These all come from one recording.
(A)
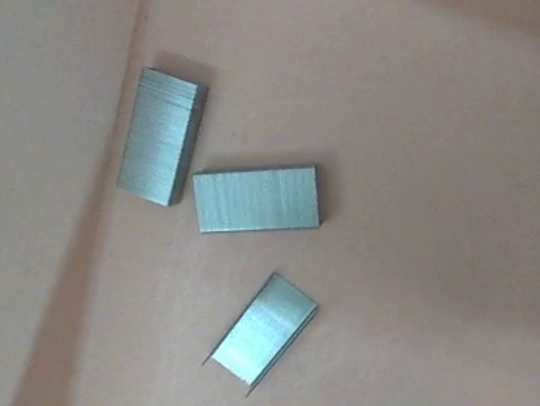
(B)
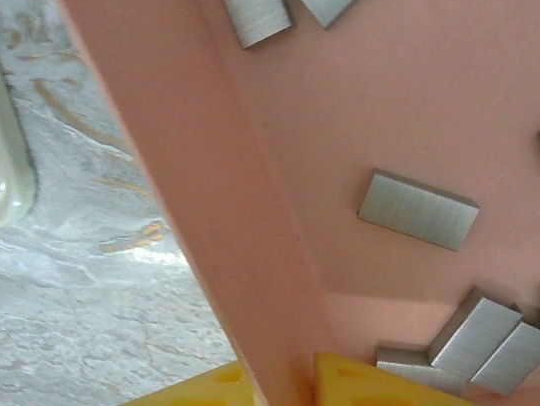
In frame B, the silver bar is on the right.
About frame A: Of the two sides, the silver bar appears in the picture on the left.
